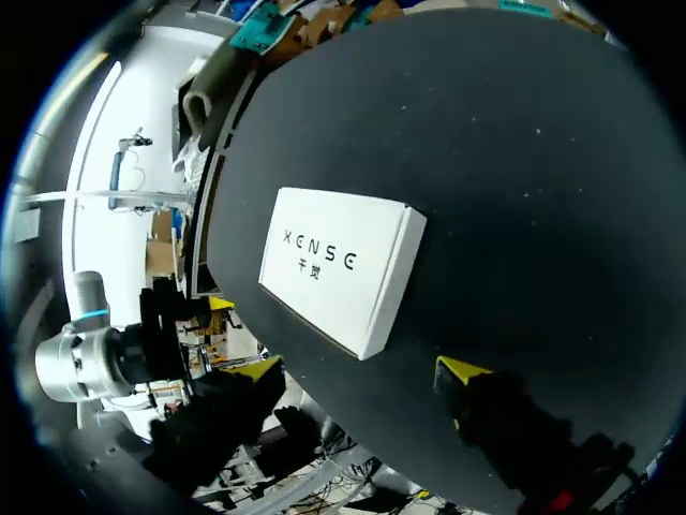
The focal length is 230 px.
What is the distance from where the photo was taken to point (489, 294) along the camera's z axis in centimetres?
16.7

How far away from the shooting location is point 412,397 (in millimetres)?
209

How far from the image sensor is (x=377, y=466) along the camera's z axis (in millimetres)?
823

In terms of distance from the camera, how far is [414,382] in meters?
0.21

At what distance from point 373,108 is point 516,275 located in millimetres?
260

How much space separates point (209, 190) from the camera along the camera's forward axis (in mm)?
1072

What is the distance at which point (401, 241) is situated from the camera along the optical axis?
0.18 metres

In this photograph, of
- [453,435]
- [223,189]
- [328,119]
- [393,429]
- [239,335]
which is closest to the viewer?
[453,435]

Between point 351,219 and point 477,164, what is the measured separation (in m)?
0.13

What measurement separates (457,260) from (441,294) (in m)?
0.04

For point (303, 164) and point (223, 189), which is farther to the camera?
point (223, 189)

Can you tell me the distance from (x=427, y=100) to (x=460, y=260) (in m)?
0.19

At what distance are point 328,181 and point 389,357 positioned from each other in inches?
9.23

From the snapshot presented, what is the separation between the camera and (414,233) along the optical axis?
0.19 metres

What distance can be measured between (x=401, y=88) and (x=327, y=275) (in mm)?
255

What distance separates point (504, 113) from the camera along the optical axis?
142 millimetres

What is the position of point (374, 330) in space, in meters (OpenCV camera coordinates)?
(0.016, 0.052, 0.202)

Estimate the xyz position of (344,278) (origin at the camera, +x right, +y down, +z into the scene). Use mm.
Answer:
(-13, 4, 218)

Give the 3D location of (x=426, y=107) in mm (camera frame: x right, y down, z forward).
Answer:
(77, -187, 195)

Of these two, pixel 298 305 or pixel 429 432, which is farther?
pixel 298 305

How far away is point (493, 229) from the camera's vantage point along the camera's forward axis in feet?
0.54

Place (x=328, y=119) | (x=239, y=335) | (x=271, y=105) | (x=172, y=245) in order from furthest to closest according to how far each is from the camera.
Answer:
(x=239, y=335), (x=172, y=245), (x=271, y=105), (x=328, y=119)

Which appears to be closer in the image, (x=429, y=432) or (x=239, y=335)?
(x=429, y=432)
